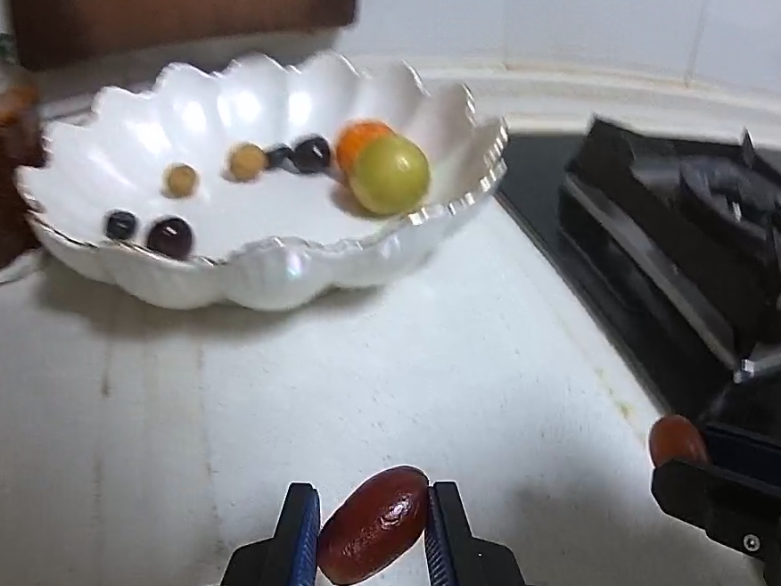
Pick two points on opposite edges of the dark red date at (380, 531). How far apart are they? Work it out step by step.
Actual size ≈ 1.8 cm
Edges: (349, 495), (401, 556)
Apparent size = sqrt((401 - 349)^2 + (556 - 495)^2) = 80 px
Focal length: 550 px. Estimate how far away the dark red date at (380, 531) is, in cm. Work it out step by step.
Depth = focal length * actual size / apparent size = 550 * 1.8 / 80 = 12.4 cm
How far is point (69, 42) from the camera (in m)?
0.31
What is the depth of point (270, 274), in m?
0.21
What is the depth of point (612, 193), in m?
0.32
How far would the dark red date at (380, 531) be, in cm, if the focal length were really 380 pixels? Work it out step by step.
Depth = focal length * actual size / apparent size = 380 * 1.8 / 80 = 8.6 cm
